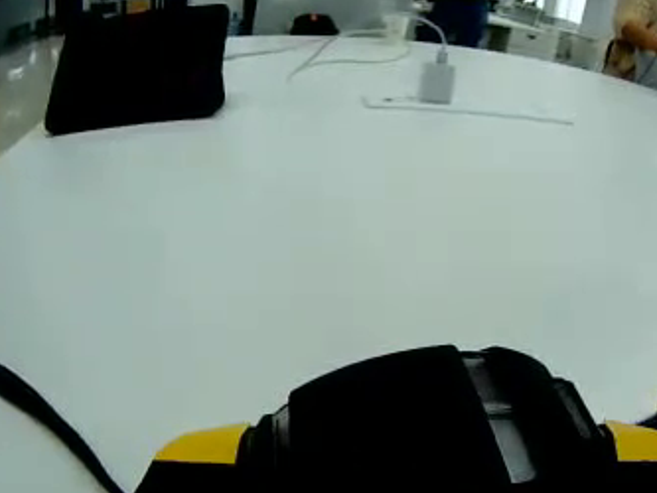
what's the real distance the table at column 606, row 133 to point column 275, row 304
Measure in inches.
approx. 21.8in

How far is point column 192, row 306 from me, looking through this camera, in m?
approx. 0.214m

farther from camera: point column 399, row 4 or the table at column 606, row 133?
point column 399, row 4

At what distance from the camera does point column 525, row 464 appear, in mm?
approx. 66mm

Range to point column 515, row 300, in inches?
approx. 8.5in

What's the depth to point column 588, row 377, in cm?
approx. 16.8cm

